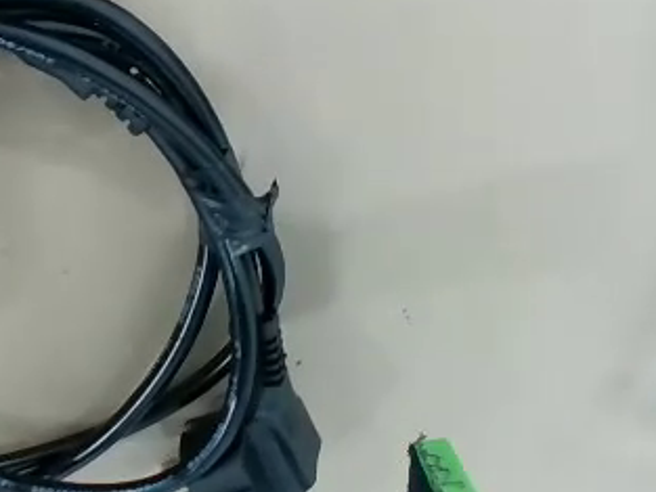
The point at (151, 302) lies at roughly 0.21 m from the camera.
Of the point at (569, 434) and the point at (246, 34), the one farther from the camera is the point at (569, 434).
The scene depth at the point at (187, 440) is 0.21 m.
In this image, the depth of the point at (277, 59) is roughly 0.20 m.
From where the picture was taken, the point at (472, 438) is about 0.27 m away.
